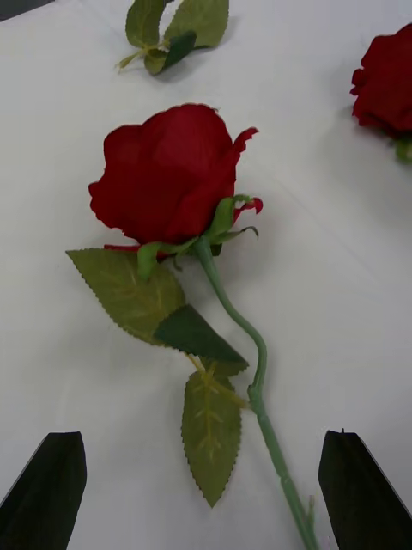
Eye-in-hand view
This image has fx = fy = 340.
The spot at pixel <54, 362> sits 0.177 metres from the camera.
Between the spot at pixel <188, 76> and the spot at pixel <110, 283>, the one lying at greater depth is the spot at pixel <188, 76>.
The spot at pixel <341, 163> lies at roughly 0.242 metres from the camera.
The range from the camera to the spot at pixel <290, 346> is 0.189 metres.
